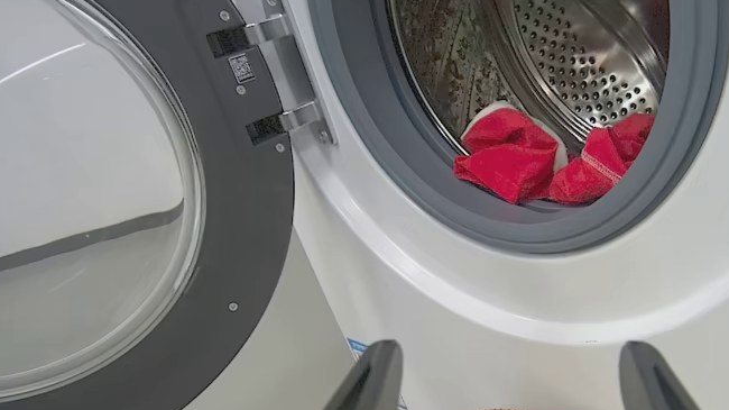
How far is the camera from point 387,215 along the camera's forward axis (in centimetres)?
56.8

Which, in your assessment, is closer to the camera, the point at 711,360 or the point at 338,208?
the point at 711,360

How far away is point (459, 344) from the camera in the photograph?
0.55m

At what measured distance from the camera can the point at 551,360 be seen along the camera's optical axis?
45.8 cm

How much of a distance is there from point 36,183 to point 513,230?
36.4cm

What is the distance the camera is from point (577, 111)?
2.456 ft

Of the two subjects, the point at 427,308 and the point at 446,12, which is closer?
the point at 427,308

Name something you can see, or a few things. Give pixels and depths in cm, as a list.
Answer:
- clothes (551,163): 49.0 cm

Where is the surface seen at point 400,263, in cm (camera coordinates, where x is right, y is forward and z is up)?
(3.5, 57.0, -5.9)

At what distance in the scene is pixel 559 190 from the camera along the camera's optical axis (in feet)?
1.56

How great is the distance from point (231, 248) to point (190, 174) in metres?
0.07

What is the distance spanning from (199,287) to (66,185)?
0.12m

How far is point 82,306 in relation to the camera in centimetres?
49.7

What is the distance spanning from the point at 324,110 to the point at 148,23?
0.489 ft

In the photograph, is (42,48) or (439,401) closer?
(42,48)

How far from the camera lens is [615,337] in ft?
1.30

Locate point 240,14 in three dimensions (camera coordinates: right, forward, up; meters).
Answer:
(-0.102, 0.555, 0.161)

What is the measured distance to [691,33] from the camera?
0.951ft
